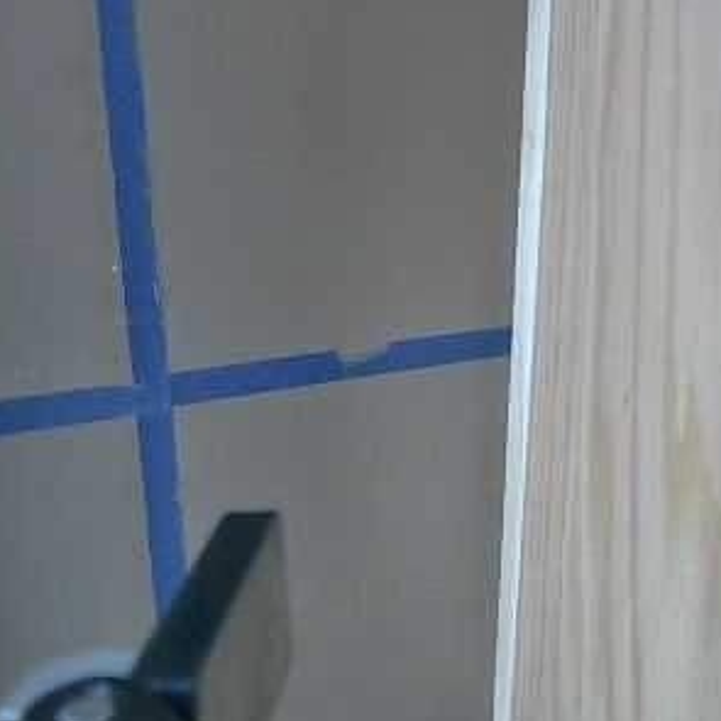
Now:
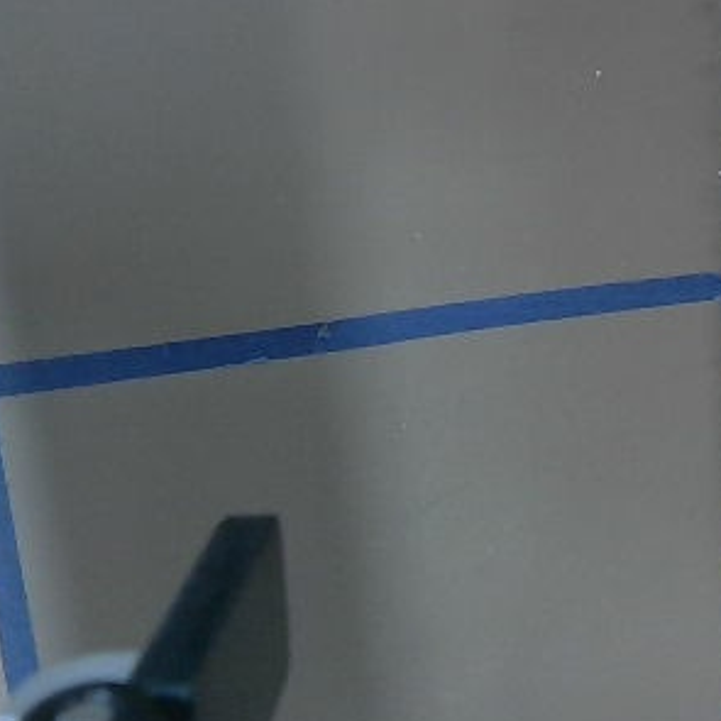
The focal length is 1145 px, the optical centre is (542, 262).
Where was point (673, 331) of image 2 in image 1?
[67, 455]
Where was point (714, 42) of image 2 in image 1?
[91, 115]
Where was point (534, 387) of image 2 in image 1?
out of view
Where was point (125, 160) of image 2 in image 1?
out of view
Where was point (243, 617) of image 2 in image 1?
on the gripper
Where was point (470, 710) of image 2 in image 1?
out of view
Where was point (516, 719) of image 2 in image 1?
out of view
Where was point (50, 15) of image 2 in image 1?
out of view
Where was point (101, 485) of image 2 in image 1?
out of view
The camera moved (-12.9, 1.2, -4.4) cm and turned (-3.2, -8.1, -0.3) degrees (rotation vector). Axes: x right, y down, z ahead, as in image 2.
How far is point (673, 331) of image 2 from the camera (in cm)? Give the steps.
In image 1: (67, 455)
Lens distortion: small
With the camera's turn undone = (67, 455) rotated by (3.2, 8.1, 0.3) degrees = (249, 380)
Shift in x = 249 - 673 = -424 px
Pixels from centre = 249 - 542 = -293 px
Depth = (focal length * move right - pixels from centre * move ahead) / shift = (1145 * (-12.9) - (-293) * (-4.4)) / (-424) = (-14770.5 - 1289.2) / (-424) = -16059.7 / (-424) = 37.9 cm
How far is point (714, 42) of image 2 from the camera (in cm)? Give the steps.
In image 1: (91, 115)
Lens distortion: small
With the camera's turn undone = (91, 115) rotated by (3.2, 8.1, 0.3) degrees = (267, 55)
Shift in x = 267 - 714 = -447 px
Pixels from centre = 267 - 542 = -275 px
Depth = (focal length * move right - pixels from centre * move ahead) / shift = (1145 * (-12.9) - (-275) * (-4.4)) / (-447) = (-14770.5 - 1210) / (-447) = -15980.5 / (-447) = 35.8 cm
